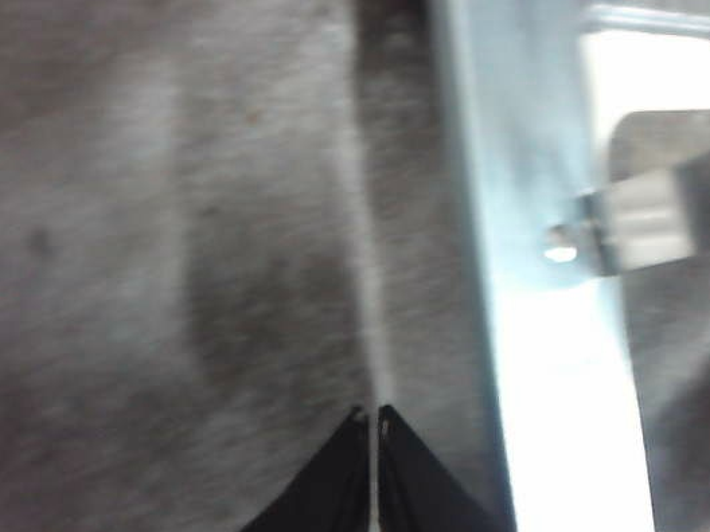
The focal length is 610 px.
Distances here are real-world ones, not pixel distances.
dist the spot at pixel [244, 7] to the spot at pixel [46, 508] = 3.9 inches.
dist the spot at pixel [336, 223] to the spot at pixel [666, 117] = 4.5 inches.
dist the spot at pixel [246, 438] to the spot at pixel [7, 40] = 3.2 inches.
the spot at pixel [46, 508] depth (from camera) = 4.0 inches.
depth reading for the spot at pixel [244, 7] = 4.9 inches.
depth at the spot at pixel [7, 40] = 4.1 inches.
